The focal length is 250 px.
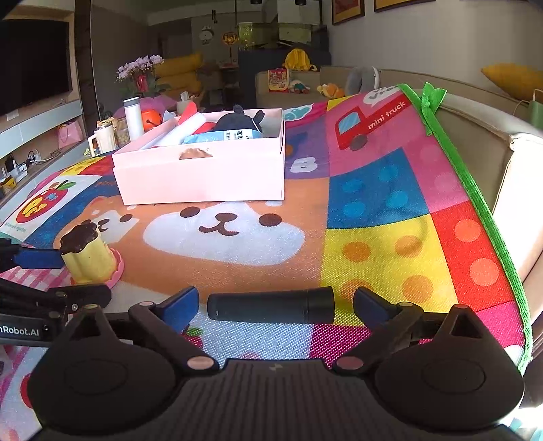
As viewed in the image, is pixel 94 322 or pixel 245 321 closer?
pixel 94 322

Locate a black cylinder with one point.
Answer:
[271,305]

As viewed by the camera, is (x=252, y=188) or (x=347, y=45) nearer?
(x=252, y=188)

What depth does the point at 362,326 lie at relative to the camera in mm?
141

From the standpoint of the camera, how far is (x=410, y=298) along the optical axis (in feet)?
0.48

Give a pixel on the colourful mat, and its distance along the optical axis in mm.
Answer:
(373, 204), 234 mm

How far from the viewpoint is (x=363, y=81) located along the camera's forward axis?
1.29 m

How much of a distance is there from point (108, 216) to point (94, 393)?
0.937 ft

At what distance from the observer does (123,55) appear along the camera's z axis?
2955 millimetres

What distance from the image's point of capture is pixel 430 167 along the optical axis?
0.21 metres

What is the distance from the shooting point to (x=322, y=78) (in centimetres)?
209.9

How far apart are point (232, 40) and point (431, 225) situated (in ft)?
20.49

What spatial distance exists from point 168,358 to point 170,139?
306 millimetres

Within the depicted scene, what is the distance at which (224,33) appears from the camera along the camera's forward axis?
446.9cm

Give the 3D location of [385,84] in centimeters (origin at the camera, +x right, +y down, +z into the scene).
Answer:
(63.9, -83.0, 119.5)

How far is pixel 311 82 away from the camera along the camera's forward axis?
2.15 m

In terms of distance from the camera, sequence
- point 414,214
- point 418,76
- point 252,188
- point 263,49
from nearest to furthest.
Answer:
point 414,214 → point 252,188 → point 418,76 → point 263,49

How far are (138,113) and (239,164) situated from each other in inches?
32.82

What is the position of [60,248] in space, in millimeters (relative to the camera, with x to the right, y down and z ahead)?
(-171, 16, 148)
